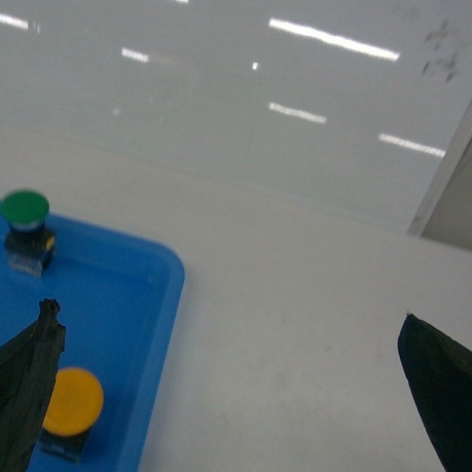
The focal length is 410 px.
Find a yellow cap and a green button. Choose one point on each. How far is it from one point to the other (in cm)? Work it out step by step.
Yellow cap: pixel (76, 400), depth ≈ 23.7 cm
Green button: pixel (24, 205), depth ≈ 32.9 cm
Offset across the image ≈ 13.7 cm
Depth offset = 32.9 − 23.7 = 9.2 cm
Distance = √(offset across the image² + depth offset²) = √(13.7² + 9.2²) = 16.5 cm
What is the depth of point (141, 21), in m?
0.478
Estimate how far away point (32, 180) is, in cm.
46.7
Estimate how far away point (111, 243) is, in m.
0.382
